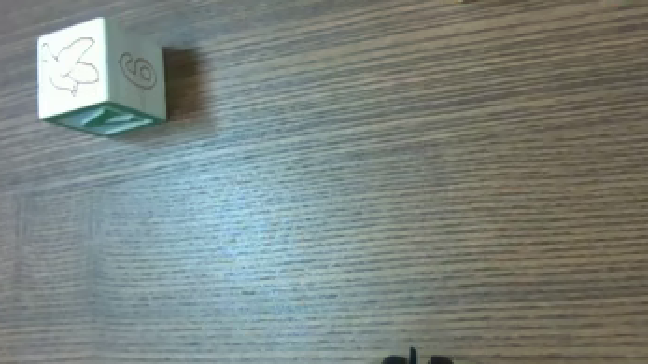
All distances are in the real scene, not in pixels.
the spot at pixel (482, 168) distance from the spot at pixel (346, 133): 1.9 in
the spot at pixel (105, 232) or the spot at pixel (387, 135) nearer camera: the spot at pixel (387, 135)
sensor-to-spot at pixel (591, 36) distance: 6.8 in
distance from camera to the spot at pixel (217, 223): 8.7 in
